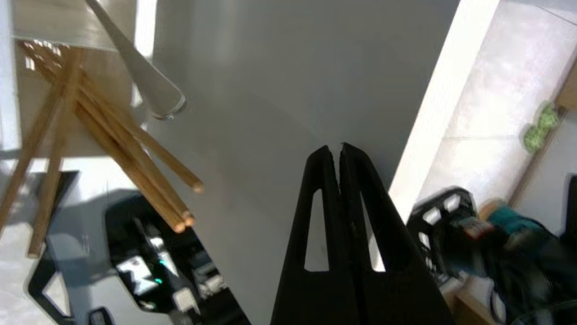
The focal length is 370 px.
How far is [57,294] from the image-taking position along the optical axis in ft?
2.318

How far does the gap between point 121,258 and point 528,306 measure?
0.683 m

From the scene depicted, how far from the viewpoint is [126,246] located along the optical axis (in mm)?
723

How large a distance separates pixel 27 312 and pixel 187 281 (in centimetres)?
44.7

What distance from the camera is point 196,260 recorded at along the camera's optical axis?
82.4 centimetres

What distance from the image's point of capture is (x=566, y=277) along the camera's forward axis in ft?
1.107

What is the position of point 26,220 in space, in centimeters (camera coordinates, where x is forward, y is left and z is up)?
(82.6, 57.5, -12.8)

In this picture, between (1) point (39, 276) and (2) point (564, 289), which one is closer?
(2) point (564, 289)

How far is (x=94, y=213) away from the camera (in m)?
0.633

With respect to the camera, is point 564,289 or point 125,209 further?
point 125,209

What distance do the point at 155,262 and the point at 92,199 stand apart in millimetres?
224

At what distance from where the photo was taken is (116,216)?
0.656 metres

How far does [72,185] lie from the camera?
1.945ft

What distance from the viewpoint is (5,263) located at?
84.9 centimetres

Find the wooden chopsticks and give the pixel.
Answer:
(117, 155)

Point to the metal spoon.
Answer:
(134, 65)

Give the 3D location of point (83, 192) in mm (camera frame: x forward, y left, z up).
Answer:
(604, 330, -49)

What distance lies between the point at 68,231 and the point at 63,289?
5.51 inches
